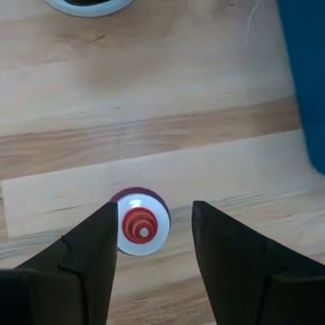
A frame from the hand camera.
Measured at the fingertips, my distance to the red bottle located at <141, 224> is 1.8 cm.
